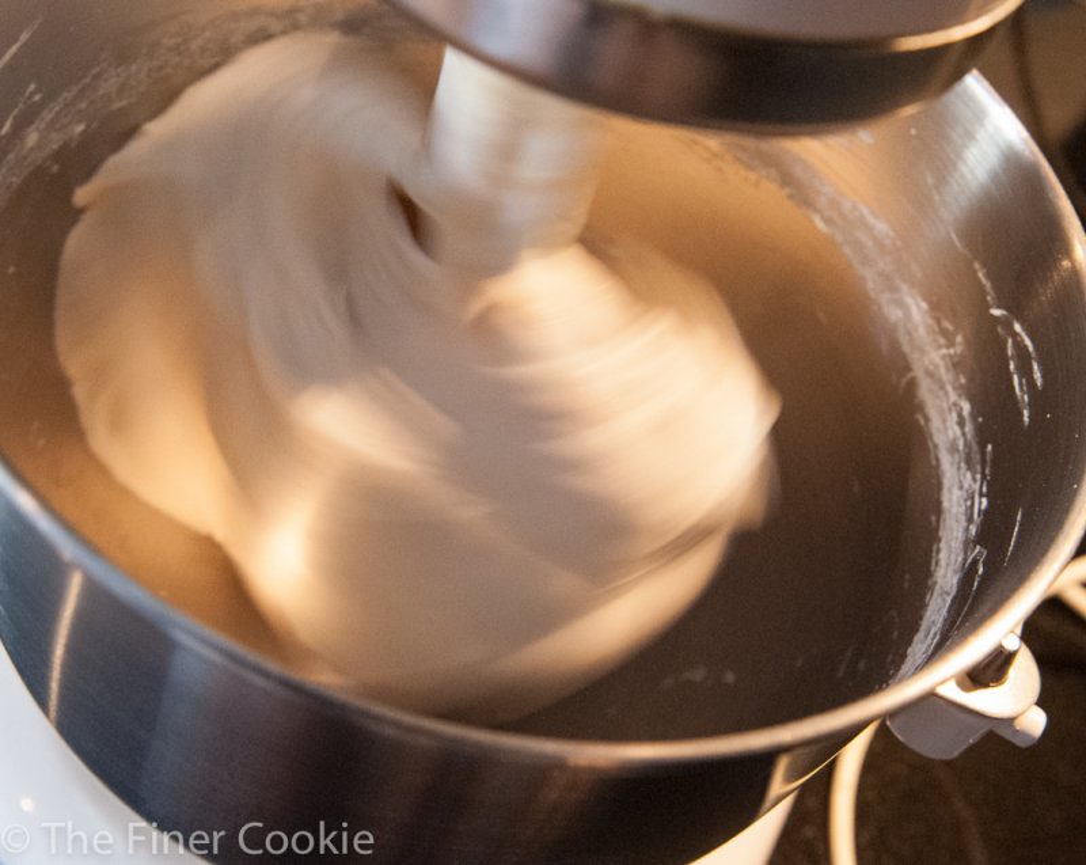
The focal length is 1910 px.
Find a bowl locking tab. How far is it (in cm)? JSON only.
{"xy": [978, 705], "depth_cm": 35.2}
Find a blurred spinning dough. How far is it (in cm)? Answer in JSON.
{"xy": [398, 393], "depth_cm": 40.1}
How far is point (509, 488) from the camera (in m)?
0.400
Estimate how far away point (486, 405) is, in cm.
40.4
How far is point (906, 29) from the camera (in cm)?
27.7
